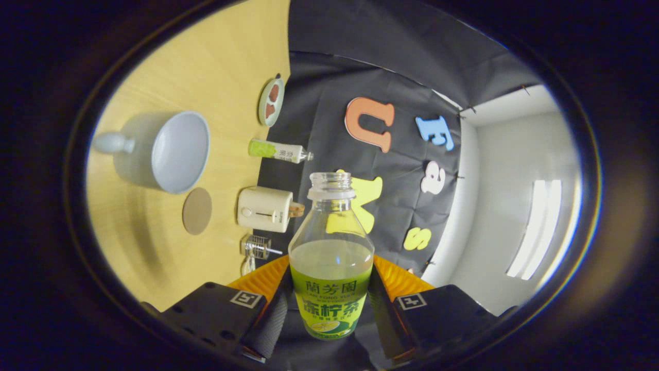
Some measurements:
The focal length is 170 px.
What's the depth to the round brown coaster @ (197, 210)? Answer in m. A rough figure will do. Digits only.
0.27
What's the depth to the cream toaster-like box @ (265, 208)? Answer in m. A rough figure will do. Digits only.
0.46
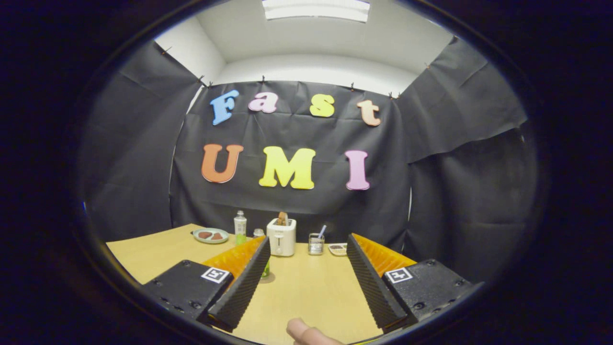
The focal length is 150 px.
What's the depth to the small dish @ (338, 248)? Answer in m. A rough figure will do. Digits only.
0.70
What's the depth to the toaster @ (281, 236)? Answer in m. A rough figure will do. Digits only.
0.60
